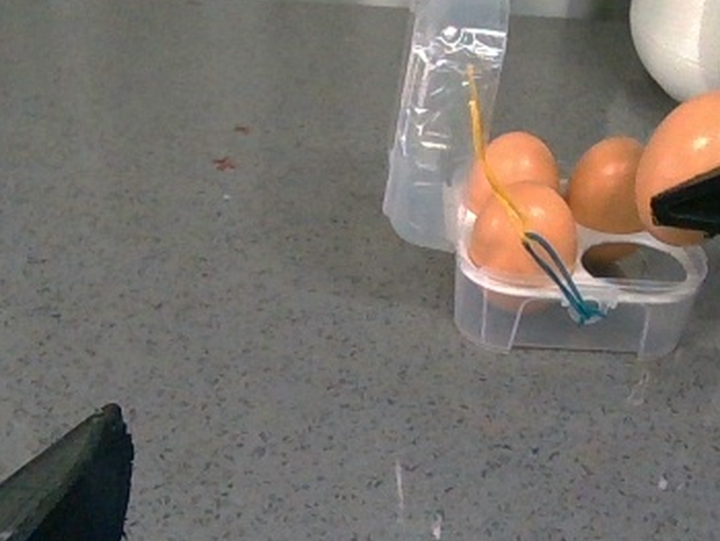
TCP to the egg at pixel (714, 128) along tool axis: 8in
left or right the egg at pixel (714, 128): right
